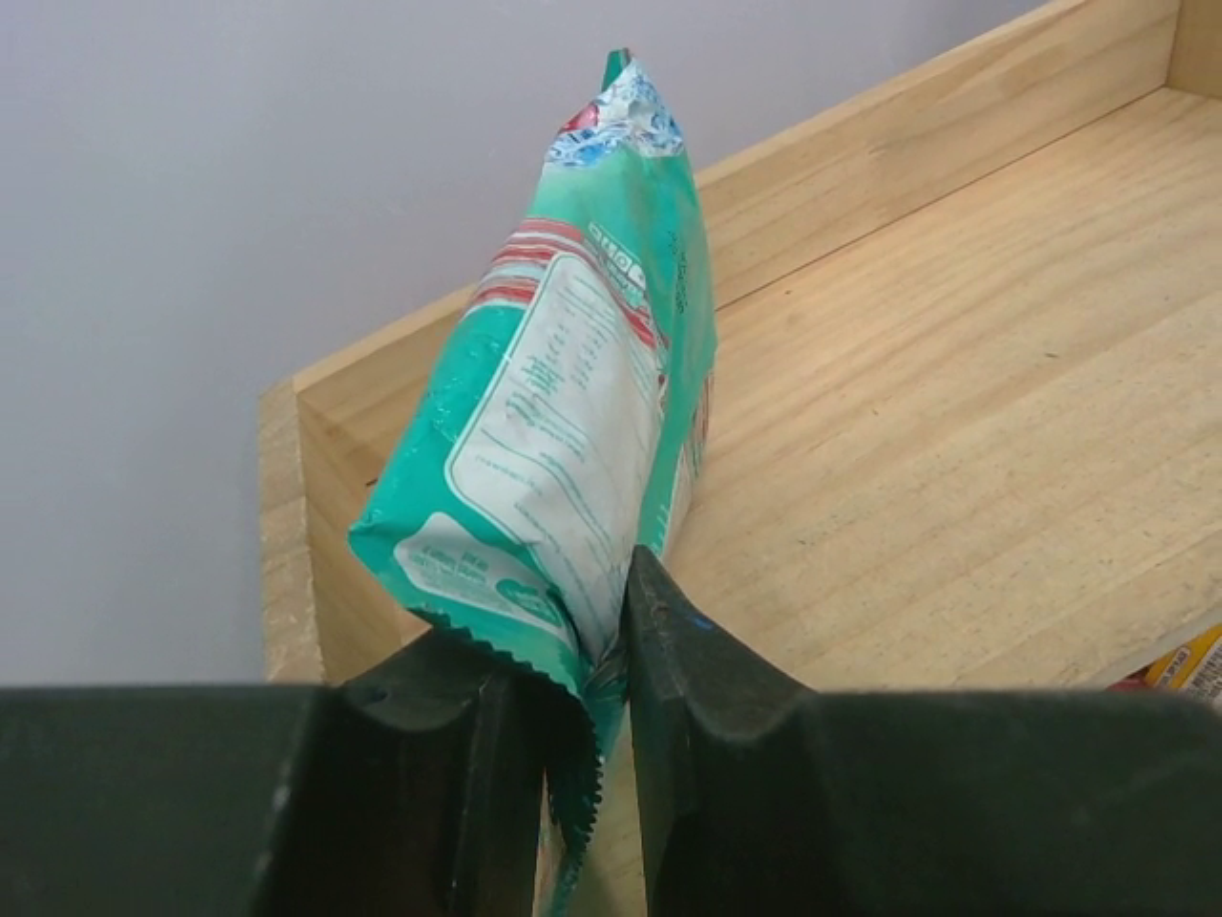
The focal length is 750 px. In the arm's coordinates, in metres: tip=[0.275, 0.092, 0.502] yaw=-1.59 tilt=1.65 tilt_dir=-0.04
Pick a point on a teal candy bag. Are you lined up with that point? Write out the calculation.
Teal candy bag: at (548, 449)
Spot straight below the gripper: (589, 555)
Gap right in the image ≈ 0.007 m (measured in the arm's xy plane; from this camera angle, the point appears left of the landing spot)
Gap up in the image ≈ -0.016 m (measured in the arm's xy plane; from this camera angle, the point appears above the landing spot)
Image right, in the arm's axes = (cos(yaw), sin(yaw)) = (cos(-1.59), sin(-1.59)) = (-0.019, -1.000)
Image up, in the arm's axes = (-sin(yaw), cos(yaw)) = (1.000, -0.019)
Move = gap right × image right + gap up × image up = 0.007 × (-0.019, -1.000) + (-0.016) × (1.000, -0.019) = (-0.016, -0.007) m
Goal = tip + move = (0.275, 0.092) + (-0.016, -0.007) = (0.259, 0.085) m
Length of the move = √((-0.016)² + (-0.007)²) = 0.017 m
Lined up (within 0.02 m)? 0.017 < 0.02, so yes
